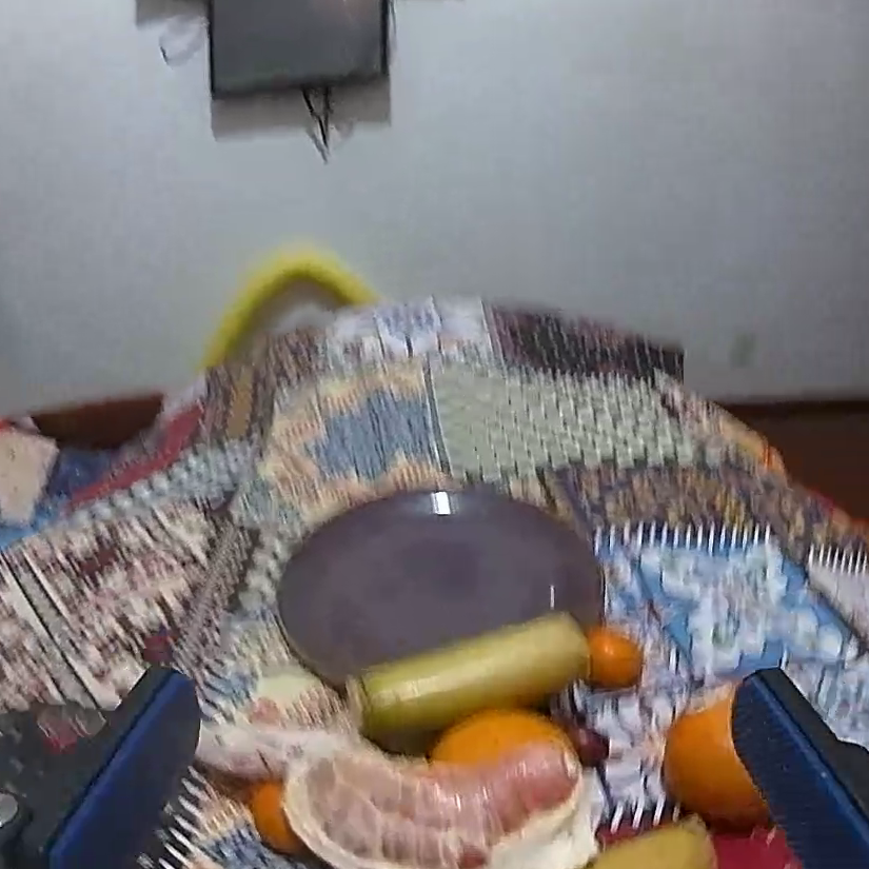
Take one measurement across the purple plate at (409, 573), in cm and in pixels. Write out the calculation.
Real size ≈ 19.4 cm
Opposite edges: (278, 609), (583, 539)
Apparent size = sqrt((583 - 278)^2 + (609 - 539)^2) = 313 px
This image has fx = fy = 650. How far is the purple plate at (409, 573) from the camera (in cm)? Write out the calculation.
Distance = focal length * real size / apparent size = 650 * 19.4 / 313 = 40.3 cm
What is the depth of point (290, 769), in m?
0.24
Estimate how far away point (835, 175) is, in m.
1.52
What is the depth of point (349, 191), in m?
1.38
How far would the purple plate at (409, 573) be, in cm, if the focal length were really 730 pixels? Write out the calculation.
Distance = focal length * real size / apparent size = 730 * 19.4 / 313 = 45.2 cm
